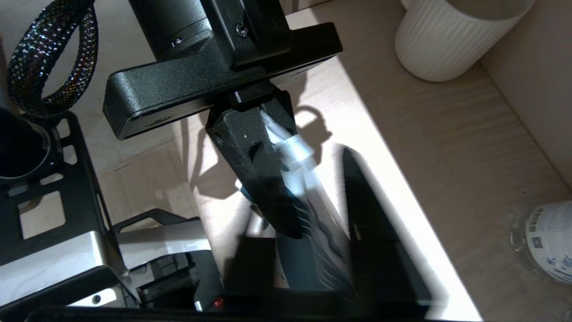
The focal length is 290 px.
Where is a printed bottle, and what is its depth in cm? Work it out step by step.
Location: (545, 241)
Edges: (540, 205), (540, 273)
Size in the image = 273 - 205 = 68 px
Real size ≈ 5.9 cm
Depth = focal length · real size / size in the image = 290 · 5.9 / 68 = 25.2 cm
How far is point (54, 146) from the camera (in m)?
0.45
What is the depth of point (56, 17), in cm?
8.2
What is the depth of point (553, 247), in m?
0.23
